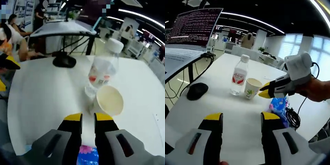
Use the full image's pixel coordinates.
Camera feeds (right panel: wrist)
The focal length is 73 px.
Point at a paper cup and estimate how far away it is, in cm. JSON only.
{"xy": [252, 88], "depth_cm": 28.9}
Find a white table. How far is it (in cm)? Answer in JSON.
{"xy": [233, 113], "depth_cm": 23.7}
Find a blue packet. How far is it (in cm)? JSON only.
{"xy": [278, 104], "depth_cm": 29.3}
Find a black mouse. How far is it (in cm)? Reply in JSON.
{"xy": [197, 91], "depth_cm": 23.8}
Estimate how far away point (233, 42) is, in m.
2.898
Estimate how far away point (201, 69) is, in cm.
200.4
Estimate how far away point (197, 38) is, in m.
0.248
